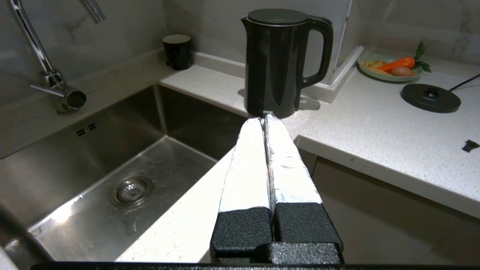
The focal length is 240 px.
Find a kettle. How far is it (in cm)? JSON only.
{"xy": [279, 27], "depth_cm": 47.0}
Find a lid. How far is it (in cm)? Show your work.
Location: (269, 16)
Edges: (248, 15), (306, 17)
Size in the image = sqrt((306 - 248)**2 + (17 - 15)**2) = 58 px
Actual size ~ 12.1 cm
Depth = focal length * actual size / size in the image = 240 * 12.1 / 58 = 50.1 cm
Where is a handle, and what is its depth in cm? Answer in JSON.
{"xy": [319, 23], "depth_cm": 49.1}
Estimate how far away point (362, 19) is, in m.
0.75
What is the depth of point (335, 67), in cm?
62.5
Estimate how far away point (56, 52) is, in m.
0.58
